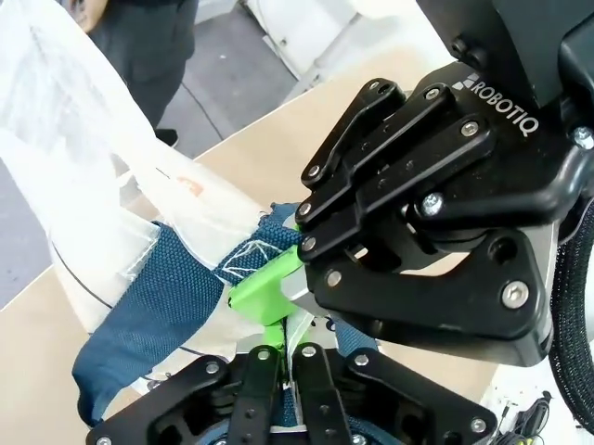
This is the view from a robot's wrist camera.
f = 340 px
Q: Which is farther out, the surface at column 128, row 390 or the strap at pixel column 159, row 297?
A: The surface at column 128, row 390
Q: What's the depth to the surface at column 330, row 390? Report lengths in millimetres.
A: Around 87mm
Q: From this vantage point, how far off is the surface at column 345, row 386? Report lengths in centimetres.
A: Around 10.0cm
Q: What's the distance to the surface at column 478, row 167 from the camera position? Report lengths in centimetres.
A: Around 8.0cm
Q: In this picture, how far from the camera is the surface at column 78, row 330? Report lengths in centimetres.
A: Around 27.1cm
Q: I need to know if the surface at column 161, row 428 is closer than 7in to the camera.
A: Yes
